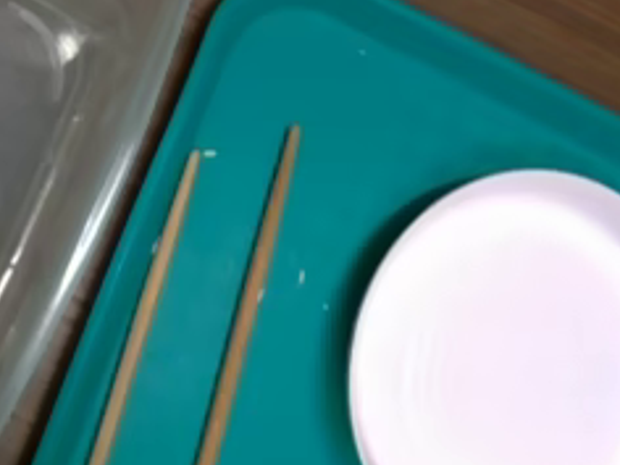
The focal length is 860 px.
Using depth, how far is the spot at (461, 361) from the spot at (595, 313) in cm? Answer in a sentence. The direct distance between the spot at (461, 361) and the spot at (595, 313) works out to 7.5 cm.
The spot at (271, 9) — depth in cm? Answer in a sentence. The scene depth at the spot at (271, 9) is 38.3 cm.
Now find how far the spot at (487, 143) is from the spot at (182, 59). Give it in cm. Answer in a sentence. The spot at (487, 143) lies at a distance from the spot at (182, 59) of about 15.0 cm.
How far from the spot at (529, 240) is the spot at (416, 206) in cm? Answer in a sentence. The real-world distance between the spot at (416, 206) and the spot at (529, 240) is approximately 5.8 cm.
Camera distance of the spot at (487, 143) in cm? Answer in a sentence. The spot at (487, 143) is at a depth of 42.4 cm.
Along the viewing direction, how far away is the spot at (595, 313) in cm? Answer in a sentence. From where the picture was taken, the spot at (595, 313) is about 43.6 cm away.
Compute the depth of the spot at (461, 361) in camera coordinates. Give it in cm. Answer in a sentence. The estimated depth of the spot at (461, 361) from the camera is 40.4 cm.
